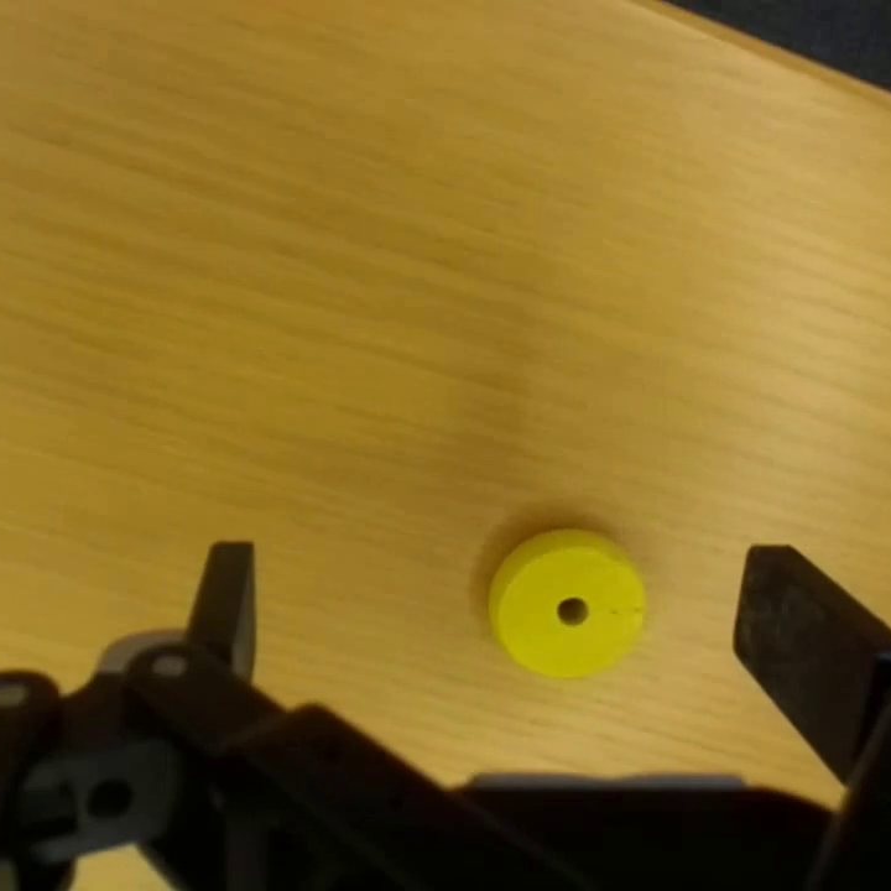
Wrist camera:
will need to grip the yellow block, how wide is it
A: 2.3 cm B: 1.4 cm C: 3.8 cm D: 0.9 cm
C
